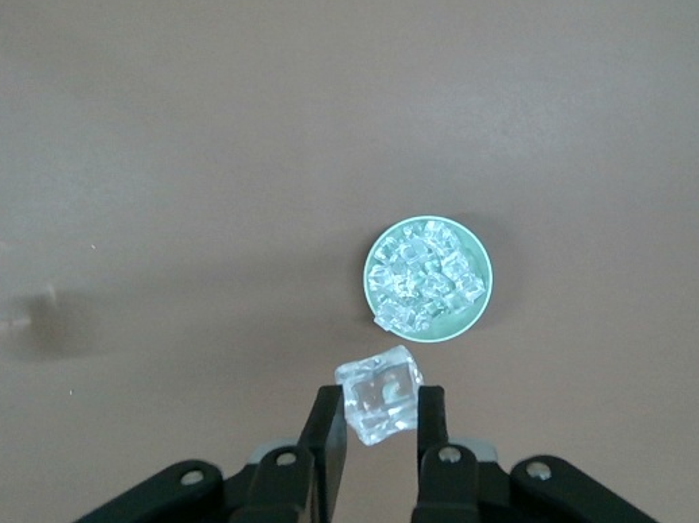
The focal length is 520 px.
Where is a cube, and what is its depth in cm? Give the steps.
Position in the image: (381, 396)
Edge pixels: (370, 357), (396, 433)
Apparent size = sqrt((396 - 370)**2 + (433 - 357)**2) = 80 px
Physical size ~ 2.6 cm
Depth = focal length * physical size / apparent size = 520 * 2.6 / 80 = 16.9 cm
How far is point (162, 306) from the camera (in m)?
0.611
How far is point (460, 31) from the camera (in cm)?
57.3
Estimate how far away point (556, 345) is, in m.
0.602
